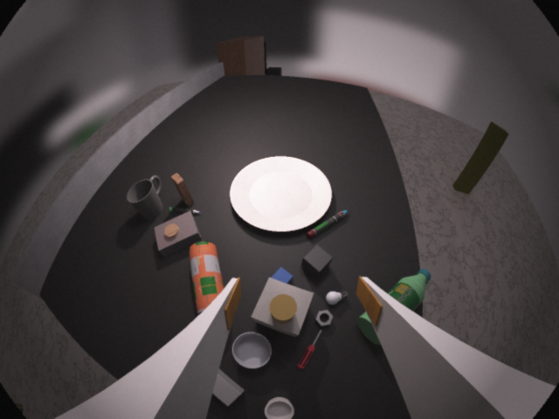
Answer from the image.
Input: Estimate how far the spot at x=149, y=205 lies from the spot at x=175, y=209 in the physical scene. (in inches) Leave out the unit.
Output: 2.5
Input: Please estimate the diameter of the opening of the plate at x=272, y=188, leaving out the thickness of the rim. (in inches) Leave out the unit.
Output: 9.2
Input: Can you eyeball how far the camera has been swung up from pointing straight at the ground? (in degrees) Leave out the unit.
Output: 38
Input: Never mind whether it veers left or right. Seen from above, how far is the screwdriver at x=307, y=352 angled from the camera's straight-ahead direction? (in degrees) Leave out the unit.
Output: 30
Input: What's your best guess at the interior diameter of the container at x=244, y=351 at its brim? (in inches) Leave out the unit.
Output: 2.2
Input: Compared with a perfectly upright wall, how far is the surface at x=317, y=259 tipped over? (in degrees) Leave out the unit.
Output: 90
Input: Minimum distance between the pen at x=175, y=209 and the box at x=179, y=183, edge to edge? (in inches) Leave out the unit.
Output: 0.4
